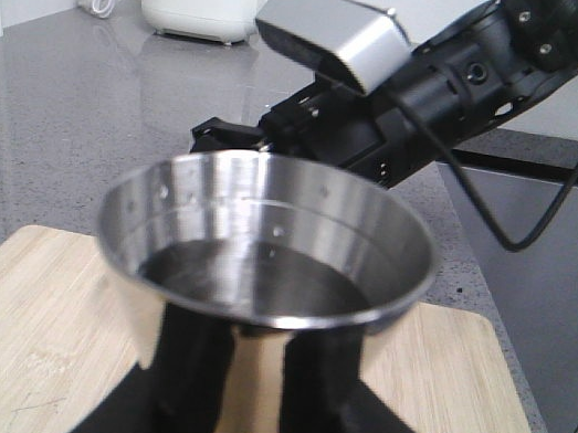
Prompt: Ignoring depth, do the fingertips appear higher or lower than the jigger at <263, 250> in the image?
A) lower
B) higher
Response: A

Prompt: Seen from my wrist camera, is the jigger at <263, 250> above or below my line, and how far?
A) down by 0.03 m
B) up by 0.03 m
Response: B

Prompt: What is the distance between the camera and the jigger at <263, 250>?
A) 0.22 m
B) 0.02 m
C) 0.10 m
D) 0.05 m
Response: C

